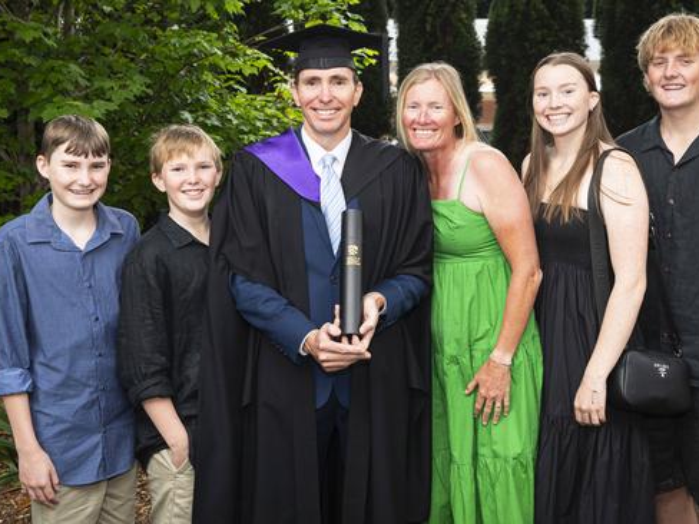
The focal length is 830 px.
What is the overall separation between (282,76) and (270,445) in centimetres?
435

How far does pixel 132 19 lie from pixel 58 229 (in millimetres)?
2640

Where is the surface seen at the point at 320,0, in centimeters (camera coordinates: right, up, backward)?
(-19, 170, -540)

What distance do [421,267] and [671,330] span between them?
0.86 meters

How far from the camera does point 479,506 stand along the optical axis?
2757mm

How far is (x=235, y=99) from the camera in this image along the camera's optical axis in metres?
5.80

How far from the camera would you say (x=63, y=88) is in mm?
4570

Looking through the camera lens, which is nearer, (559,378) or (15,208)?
(559,378)

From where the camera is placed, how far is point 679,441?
280cm

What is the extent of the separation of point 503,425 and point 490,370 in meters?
0.19

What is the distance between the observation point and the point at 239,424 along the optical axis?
2.71 meters

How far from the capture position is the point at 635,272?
254cm

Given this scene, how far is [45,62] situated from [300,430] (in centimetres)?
297

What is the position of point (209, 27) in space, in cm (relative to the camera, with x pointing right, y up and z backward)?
(-93, 157, -560)

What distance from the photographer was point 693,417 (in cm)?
271

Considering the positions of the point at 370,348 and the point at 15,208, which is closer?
the point at 370,348

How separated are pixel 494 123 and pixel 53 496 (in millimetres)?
7495

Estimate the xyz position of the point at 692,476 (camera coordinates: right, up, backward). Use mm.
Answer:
(1147, -716, -2734)

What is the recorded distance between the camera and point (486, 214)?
2.70 m

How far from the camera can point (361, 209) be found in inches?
107

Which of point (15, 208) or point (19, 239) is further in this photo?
point (15, 208)
